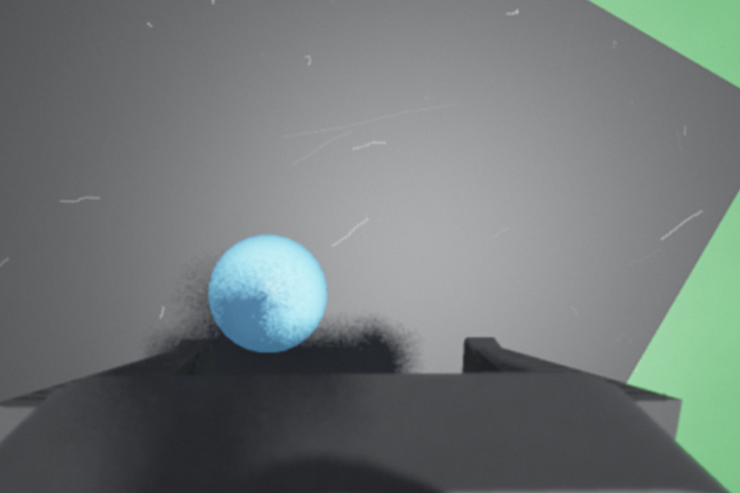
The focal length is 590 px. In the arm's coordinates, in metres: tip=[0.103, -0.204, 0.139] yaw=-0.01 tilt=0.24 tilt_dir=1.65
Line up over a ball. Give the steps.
Ball: at (268, 293)
Spot straight below the gripper: (344, 313)
Gap right in the picture ≈ -0.033 m
Gap up in the picture ≈ 0.014 m
Picture right, in the arm's axes = (cos(yaw), sin(yaw)) = (cos(-0.01), sin(-0.01)) = (1.000, -0.010)
Picture up, in the arm's axes = (-sin(yaw), cos(yaw)) = (0.010, 1.000)
Move = gap right * picture right + gap up * picture up = -0.033 * (1.000, -0.010) + 0.014 * (0.010, 1.000) = (-0.033, 0.014) m
Goal = tip + move = (0.103, -0.204) + (-0.033, 0.014) = (0.070, -0.190) m
Length of the move = sqrt((-0.033)^2 + 0.014^2) = 0.036 m
Lined up before the move (within 0.02 m)? 0.036 >= 0.02, so no
